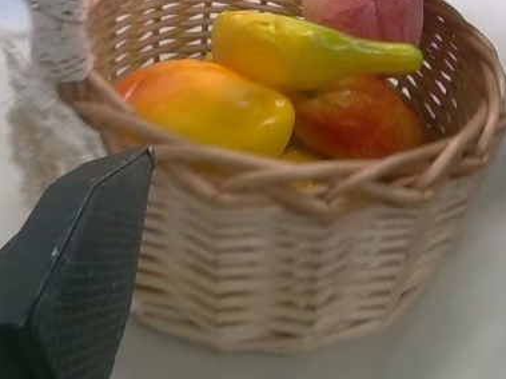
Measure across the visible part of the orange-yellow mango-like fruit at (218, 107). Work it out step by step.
Real span ≈ 7.6 cm
Endpoints: (126, 76), (292, 132)
Apparent span = √((292 − 126)² + (132 − 76)²) = 175 px
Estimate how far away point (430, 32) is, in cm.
27.3
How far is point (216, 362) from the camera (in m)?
0.216
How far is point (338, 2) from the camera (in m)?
0.255
